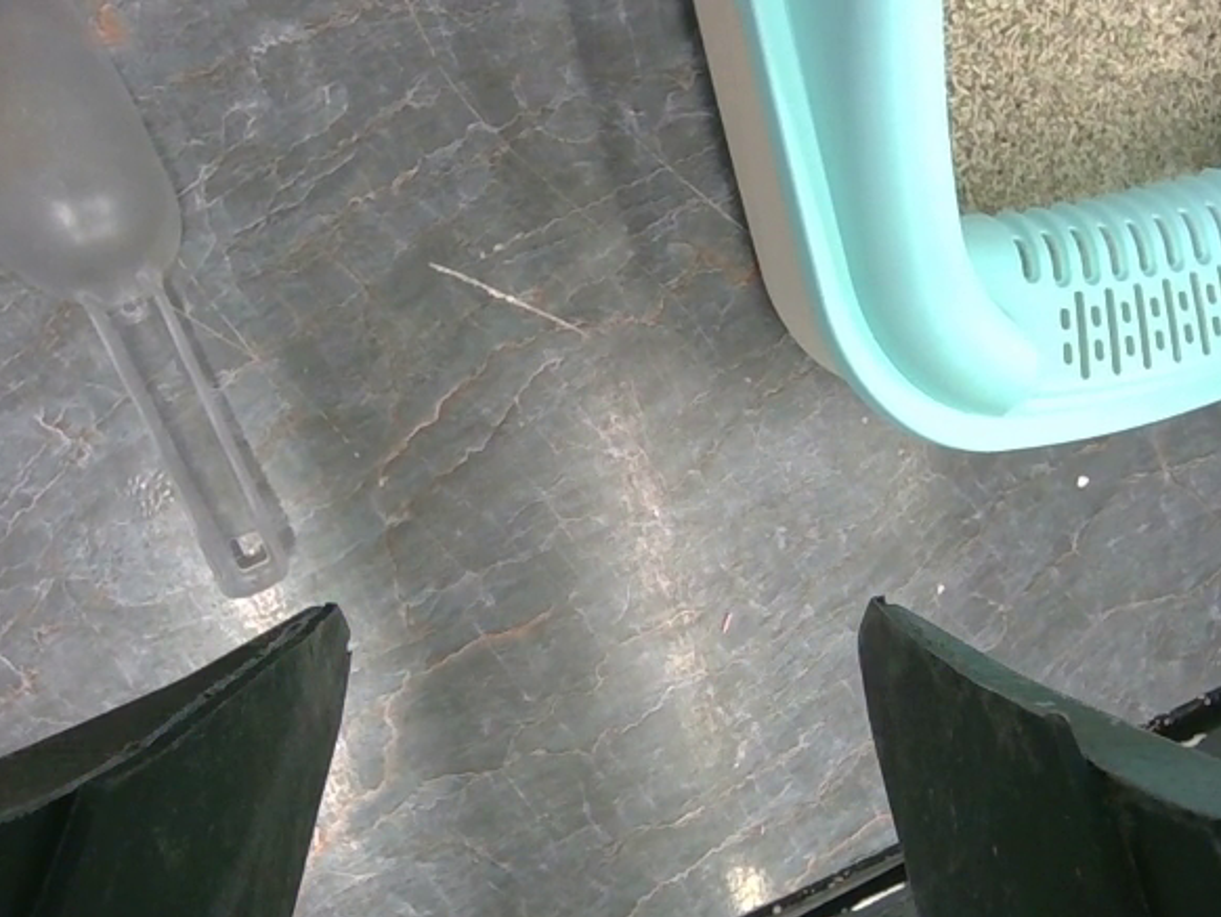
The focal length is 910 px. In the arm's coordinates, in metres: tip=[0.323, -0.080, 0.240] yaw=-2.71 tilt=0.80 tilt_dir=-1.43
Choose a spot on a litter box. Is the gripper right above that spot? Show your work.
Litter box: at (1035, 326)
Where the gripper would land: (445, 488)
Offset right in the picture ≈ 0.196 m
Offset up in the picture ≈ 0.062 m
Picture right, in the arm's axes = (cos(yaw), sin(yaw)) = (cos(-2.71), sin(-2.71)) = (-0.908, -0.418)
Picture up, in the arm's axes = (-sin(yaw), cos(yaw)) = (0.418, -0.908)
Move = offset right × picture right + offset up × picture up = 0.196 × (-0.908, -0.418) + 0.062 × (0.418, -0.908) = (-0.152, -0.138) m
Target = tip + move = (0.323, -0.080) + (-0.152, -0.138) = (0.171, -0.218) m
Length of the move = √((-0.152)² + (-0.138)²) = 0.205 m
Lined up (within 0.02 m)? 0.205 ≥ 0.02, so no
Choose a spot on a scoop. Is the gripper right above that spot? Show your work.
Scoop: at (72, 200)
Where the gripper would land: (445, 488)
Offset right in the picture ≈ -0.119 m
Offset up in the picture ≈ 0.099 m
Picture right, in the arm's axes = (cos(yaw), sin(yaw)) = (cos(-2.71), sin(-2.71)) = (-0.908, -0.418)
Picture up, in the arm's axes = (-sin(yaw), cos(yaw)) = (0.418, -0.908)
Move = offset right × picture right + offset up × picture up = -0.119 × (-0.908, -0.418) + 0.099 × (0.418, -0.908) = (0.149, -0.040) m
Target = tip + move = (0.323, -0.080) + (0.149, -0.040) = (0.472, -0.120) m
Length of the move = √(0.149² + (-0.040)²) = 0.154 m
Lined up (within 0.02 m)? 0.154 ≥ 0.02, so no
